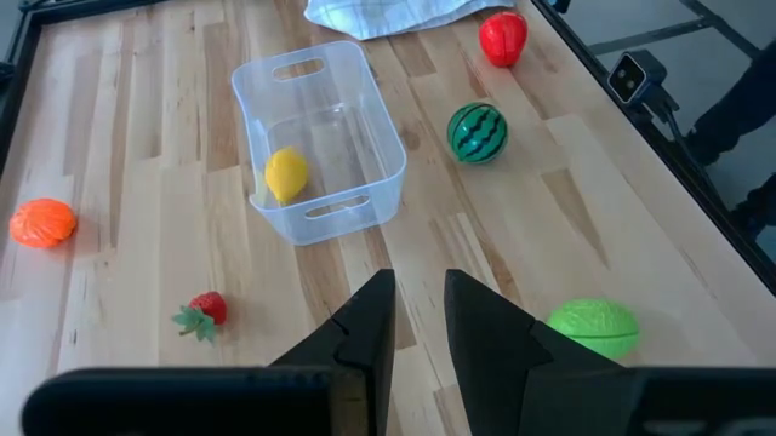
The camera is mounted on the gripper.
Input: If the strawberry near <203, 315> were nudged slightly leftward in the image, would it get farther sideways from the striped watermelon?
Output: Yes
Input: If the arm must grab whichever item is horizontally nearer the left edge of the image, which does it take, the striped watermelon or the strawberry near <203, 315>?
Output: The strawberry
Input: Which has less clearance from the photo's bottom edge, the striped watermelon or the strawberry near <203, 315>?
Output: The strawberry
